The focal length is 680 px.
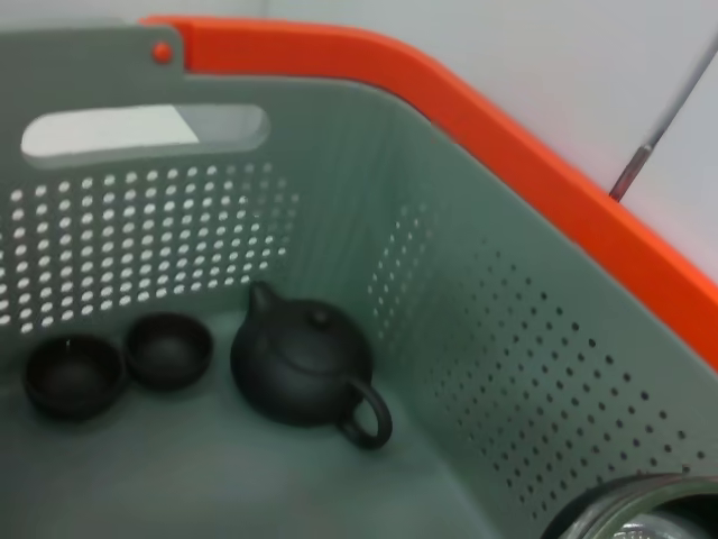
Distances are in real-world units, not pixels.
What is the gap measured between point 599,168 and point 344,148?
13.6cm

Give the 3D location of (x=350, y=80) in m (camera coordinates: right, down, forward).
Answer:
(-0.008, -0.101, 0.355)

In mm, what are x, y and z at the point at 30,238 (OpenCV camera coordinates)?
(-154, -16, 316)

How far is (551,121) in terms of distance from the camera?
1.082ft

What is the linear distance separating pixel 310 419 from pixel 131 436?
0.091 m

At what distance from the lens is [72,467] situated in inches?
12.99

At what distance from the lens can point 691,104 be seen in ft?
0.880

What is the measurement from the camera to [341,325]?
1.266 feet

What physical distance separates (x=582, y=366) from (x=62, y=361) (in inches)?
10.23

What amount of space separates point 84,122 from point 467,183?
0.344 m

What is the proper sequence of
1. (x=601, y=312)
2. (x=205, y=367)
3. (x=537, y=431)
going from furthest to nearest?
1. (x=205, y=367)
2. (x=537, y=431)
3. (x=601, y=312)

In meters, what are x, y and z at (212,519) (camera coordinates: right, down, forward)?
(-0.074, 0.118, 0.331)

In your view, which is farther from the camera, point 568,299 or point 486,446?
point 486,446

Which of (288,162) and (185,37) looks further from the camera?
(288,162)

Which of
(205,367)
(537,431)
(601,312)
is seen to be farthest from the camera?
(205,367)

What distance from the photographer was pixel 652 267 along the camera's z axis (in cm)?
27.0

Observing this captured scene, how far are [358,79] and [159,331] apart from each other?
18.0 cm

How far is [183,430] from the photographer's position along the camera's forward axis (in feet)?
1.187

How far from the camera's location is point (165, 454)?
13.75 inches

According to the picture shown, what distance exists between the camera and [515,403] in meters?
0.340

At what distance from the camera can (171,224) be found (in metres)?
0.362

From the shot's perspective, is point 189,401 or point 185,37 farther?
point 189,401

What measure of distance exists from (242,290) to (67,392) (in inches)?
4.42
